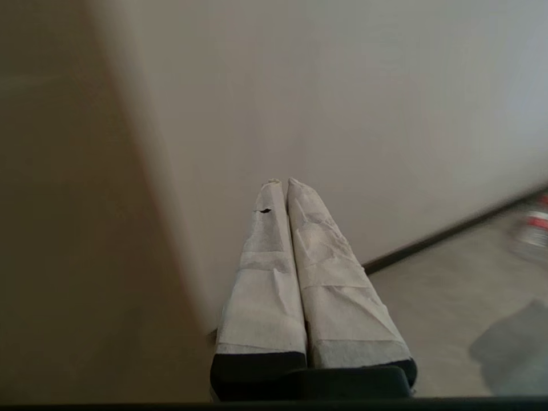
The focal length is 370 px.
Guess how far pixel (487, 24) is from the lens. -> About 0.619 metres
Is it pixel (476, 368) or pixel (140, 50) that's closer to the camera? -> Pixel (140, 50)
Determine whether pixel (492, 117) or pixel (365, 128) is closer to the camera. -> Pixel (365, 128)
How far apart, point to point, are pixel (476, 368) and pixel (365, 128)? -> About 0.538 metres
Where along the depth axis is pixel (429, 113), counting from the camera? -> About 0.646 metres
